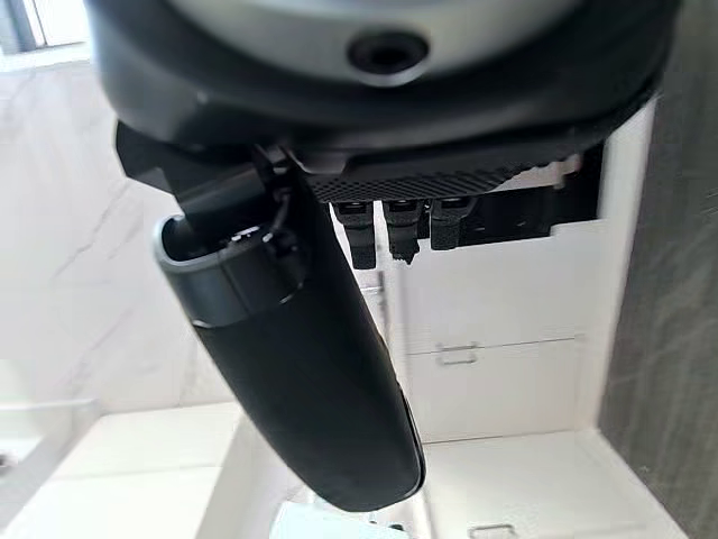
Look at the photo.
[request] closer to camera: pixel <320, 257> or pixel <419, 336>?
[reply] pixel <320, 257>
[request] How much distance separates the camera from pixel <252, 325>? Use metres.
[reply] 0.064 metres
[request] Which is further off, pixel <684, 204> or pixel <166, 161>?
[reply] pixel <684, 204>
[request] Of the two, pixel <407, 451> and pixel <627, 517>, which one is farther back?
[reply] pixel <627, 517>
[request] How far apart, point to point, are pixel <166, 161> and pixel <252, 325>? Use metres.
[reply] 0.032 metres
